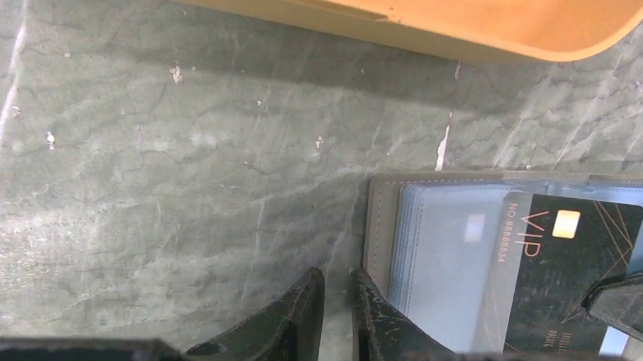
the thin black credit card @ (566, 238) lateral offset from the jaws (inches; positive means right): +3.6
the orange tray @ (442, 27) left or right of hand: right
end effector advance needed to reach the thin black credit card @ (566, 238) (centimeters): 1.8
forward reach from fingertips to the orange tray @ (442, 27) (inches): 0.5
